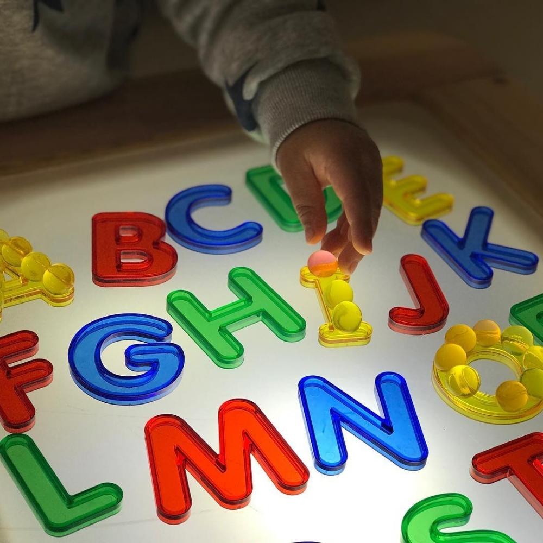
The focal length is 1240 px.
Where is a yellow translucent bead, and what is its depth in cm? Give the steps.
Position in the image: (461, 336)
Edges: (447, 330), (475, 342)
Apparent size = √((475 − 447)² + (342 − 330)²) = 30 px
True size ≈ 1.7 cm
Distance from the camera = focal length × true size ÷ apparent size = 1240 × 1.7 ÷ 30 = 70.3 cm
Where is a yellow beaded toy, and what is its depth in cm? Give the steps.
Position in the image: (334, 303)
Edges: (314, 253), (353, 344)
Apparent size = √((353 − 314)² + (344 − 253)²) = 99 px
True size ≈ 5.5 cm
Distance from the camera = focal length × true size ÷ apparent size = 1240 × 5.5 ÷ 99 = 68.9 cm
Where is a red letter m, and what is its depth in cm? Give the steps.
Position in the image: (220, 466)
Edges: (150, 466), (293, 452)
Apparent size = √((293 − 150)² + (466 − 452)²) = 144 px
True size ≈ 7.1 cm
Distance from the camera = focal length × true size ÷ apparent size = 1240 × 7.1 ÷ 144 = 61.1 cm
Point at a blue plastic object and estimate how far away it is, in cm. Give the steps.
Position in the image: (362, 423)
Edges: (303, 412), (423, 435)
Apparent size = √((423 − 303)² + (435 − 412)²) = 122 px
True size ≈ 6.2 cm
Distance from the camera = focal length × true size ÷ apparent size = 1240 × 6.2 ÷ 122 = 63.0 cm
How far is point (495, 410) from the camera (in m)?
0.643
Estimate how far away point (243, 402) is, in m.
0.635
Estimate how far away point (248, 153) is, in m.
0.813
